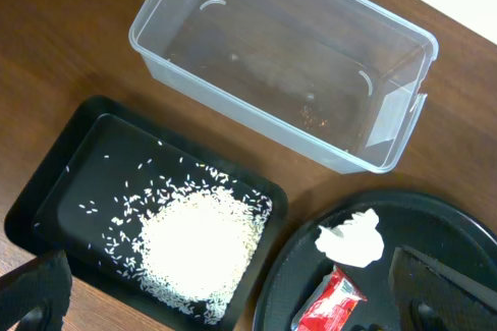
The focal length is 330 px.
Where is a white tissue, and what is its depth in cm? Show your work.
Pixel: (350, 243)
Edges: (324, 253), (378, 233)
Apparent size = sqrt((378 - 324)**2 + (253 - 233)**2) = 58 px
Actual size ~ 6.6 cm
Depth = focal length * actual size / apparent size = 330 * 6.6 / 58 = 37.6 cm
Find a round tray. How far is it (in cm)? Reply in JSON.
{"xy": [423, 223], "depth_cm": 43.2}
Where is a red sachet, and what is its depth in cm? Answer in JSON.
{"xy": [326, 311], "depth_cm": 38.3}
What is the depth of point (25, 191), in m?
0.359
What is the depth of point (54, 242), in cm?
38.3
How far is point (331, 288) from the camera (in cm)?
38.4
